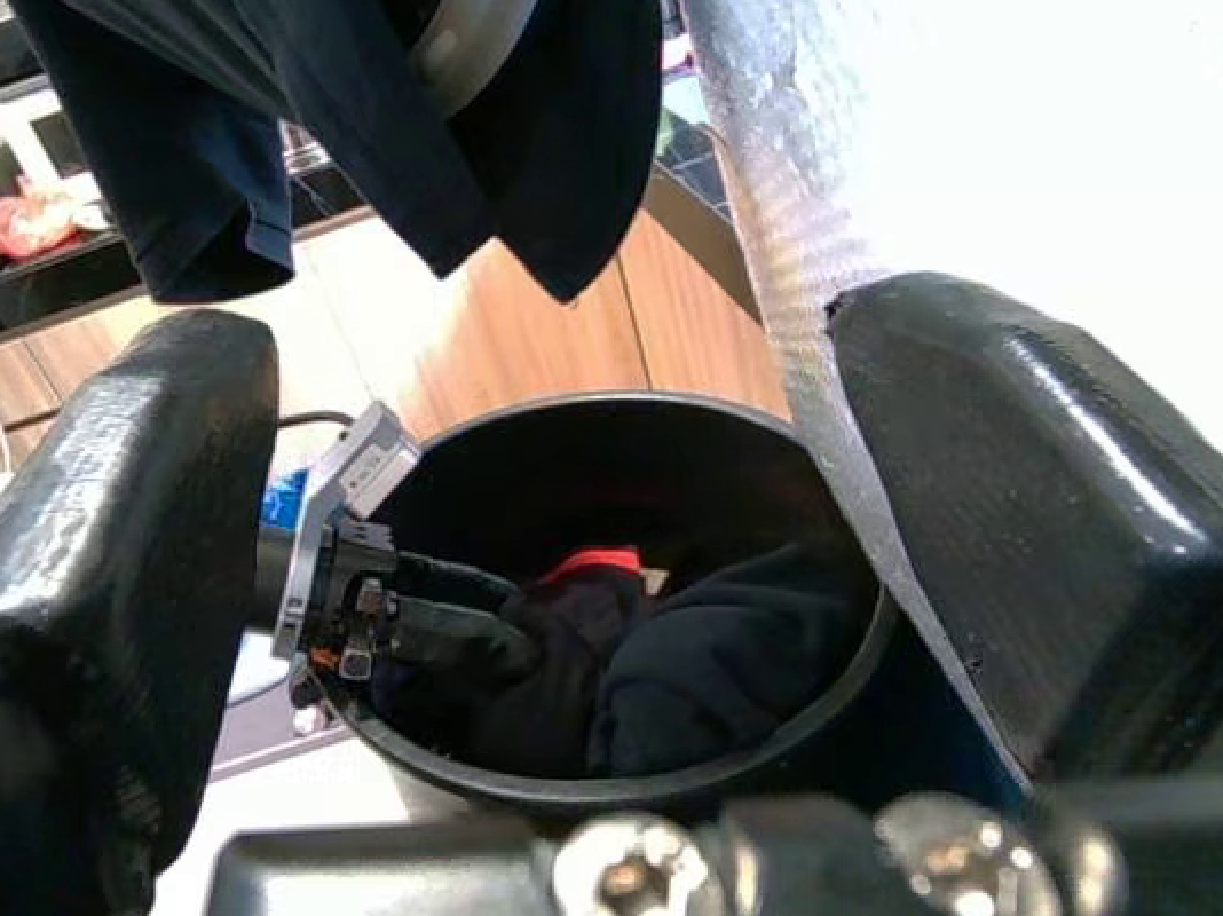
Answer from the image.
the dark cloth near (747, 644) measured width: 6.8 centimetres.
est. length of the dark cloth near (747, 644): 13.1 centimetres.
